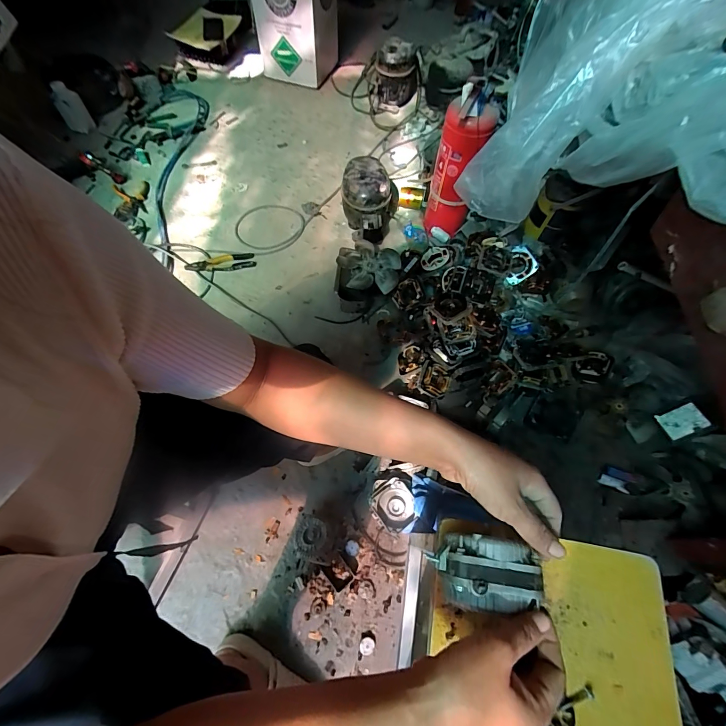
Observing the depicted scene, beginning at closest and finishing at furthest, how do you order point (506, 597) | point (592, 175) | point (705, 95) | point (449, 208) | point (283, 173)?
1. point (506, 597)
2. point (705, 95)
3. point (592, 175)
4. point (449, 208)
5. point (283, 173)

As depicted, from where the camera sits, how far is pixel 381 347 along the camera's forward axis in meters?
0.99

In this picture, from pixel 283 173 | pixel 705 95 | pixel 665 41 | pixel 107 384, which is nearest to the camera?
pixel 107 384

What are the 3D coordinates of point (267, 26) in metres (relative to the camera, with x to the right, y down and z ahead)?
(-0.339, -1.191, 1.261)

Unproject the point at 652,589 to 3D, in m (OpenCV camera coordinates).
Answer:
(0.302, 0.236, 0.371)

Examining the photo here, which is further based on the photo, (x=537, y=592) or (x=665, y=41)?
(x=665, y=41)

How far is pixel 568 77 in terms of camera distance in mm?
476

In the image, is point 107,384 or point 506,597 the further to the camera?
point 506,597

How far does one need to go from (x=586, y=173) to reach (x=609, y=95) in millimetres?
88

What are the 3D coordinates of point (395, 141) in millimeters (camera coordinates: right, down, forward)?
(123, -834, 1346)

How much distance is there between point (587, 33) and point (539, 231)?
0.65m

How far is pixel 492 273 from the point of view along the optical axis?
0.90 m

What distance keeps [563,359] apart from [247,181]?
1.14 meters

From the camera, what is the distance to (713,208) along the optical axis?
1.015ft

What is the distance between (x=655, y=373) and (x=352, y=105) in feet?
4.58

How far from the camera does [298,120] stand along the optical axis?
1385 mm

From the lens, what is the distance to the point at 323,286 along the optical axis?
1041mm

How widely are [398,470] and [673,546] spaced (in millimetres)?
587

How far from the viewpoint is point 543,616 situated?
296 millimetres

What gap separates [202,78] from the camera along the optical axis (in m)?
1.42

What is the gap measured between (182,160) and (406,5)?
1346 millimetres

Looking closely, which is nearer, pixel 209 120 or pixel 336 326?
pixel 336 326

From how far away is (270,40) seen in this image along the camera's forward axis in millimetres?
1298
